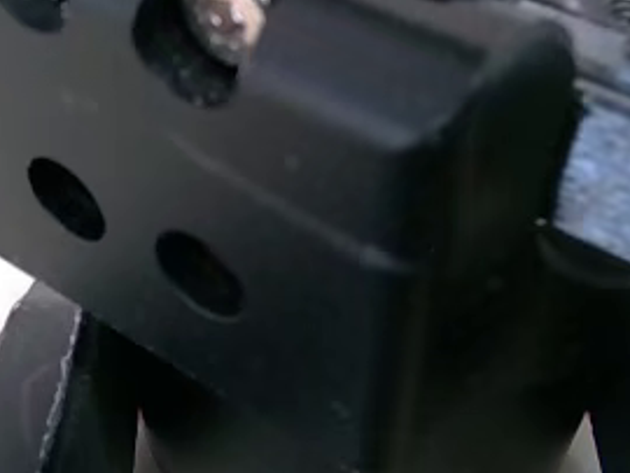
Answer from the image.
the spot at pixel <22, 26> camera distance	0.053 meters.
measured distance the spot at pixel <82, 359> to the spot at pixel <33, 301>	0.010 meters.
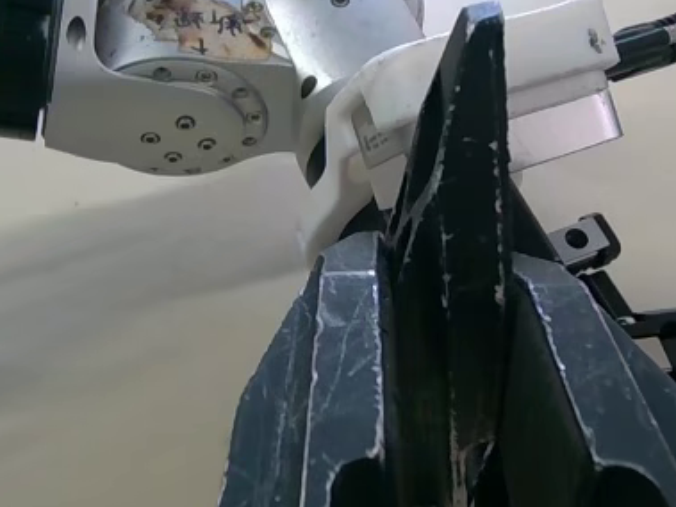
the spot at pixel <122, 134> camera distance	0.203 meters.
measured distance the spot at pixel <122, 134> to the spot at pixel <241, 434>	0.156 meters.
